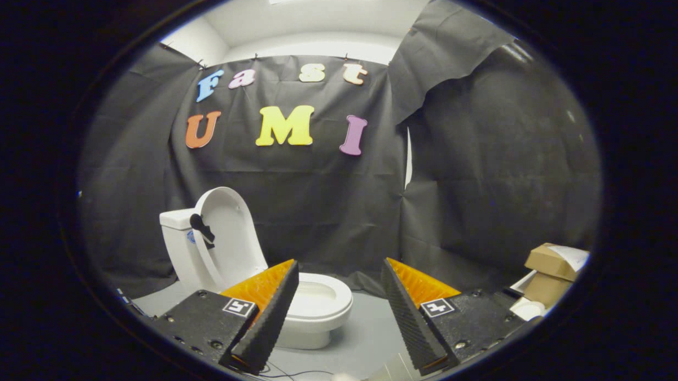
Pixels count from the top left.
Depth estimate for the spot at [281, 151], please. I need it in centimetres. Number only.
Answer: 111.1
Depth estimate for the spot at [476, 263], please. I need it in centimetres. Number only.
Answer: 47.1
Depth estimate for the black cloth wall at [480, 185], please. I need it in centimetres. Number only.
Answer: 46.2
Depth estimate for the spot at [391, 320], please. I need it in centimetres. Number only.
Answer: 65.1
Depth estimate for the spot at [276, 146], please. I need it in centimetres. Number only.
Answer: 110.3
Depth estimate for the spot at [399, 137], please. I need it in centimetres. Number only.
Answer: 105.3
